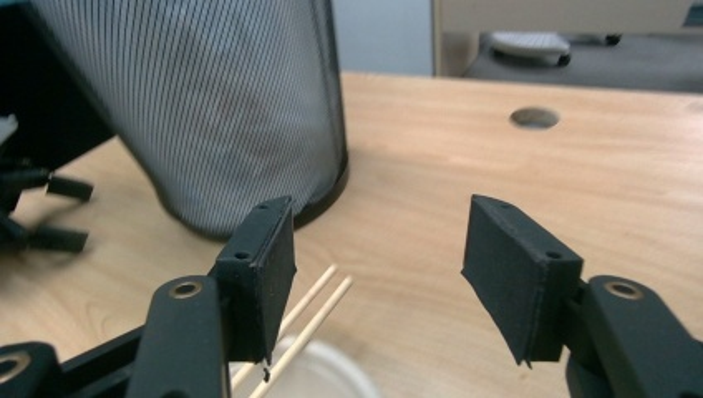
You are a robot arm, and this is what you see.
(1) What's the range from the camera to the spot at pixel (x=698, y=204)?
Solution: Roughly 10.8 inches from the viewpoint.
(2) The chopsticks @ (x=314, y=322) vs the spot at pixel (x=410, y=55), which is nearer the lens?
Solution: The chopsticks @ (x=314, y=322) are closest.
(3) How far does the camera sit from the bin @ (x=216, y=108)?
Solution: Depth: 9.9 inches.
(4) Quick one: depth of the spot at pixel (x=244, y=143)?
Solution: 10.6 inches from the camera.
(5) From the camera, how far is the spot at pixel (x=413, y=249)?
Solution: That's 11.2 inches.
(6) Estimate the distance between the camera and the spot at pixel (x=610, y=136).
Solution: I'd estimate 13.9 inches.
